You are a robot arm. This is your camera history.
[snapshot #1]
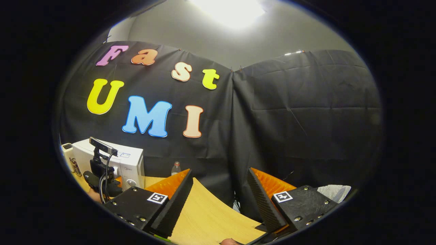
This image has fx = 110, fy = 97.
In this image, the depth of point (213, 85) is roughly 1.036 meters.
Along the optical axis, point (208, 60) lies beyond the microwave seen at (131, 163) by 0.729 meters.
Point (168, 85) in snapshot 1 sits 0.773 meters from the camera.
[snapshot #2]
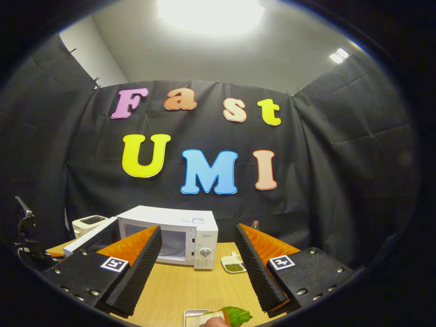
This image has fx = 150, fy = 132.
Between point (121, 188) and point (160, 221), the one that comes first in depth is point (160, 221).
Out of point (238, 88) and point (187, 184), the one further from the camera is point (238, 88).
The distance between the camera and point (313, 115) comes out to 0.899 meters.
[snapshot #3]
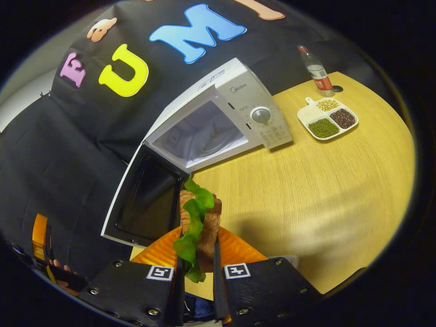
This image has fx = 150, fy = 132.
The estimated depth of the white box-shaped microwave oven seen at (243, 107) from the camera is 0.281 meters.
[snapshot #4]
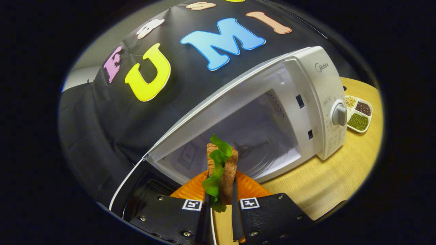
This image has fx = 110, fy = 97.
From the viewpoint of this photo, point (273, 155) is 0.226 meters away.
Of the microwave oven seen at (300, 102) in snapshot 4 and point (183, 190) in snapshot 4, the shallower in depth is point (183, 190) in snapshot 4.
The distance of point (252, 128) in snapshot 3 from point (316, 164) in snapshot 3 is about 0.177 meters.
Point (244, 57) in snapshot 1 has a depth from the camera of 1.495 meters.
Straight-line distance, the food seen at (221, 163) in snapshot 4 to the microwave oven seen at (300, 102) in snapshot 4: 0.137 meters.
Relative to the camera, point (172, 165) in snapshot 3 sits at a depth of 0.465 meters.
